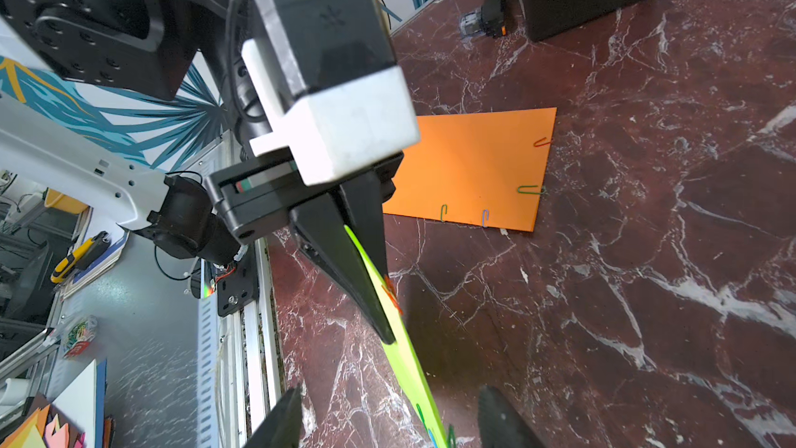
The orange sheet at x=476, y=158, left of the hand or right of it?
Right.
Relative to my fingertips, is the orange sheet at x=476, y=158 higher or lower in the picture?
Higher.
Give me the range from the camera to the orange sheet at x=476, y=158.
39.1 centimetres.
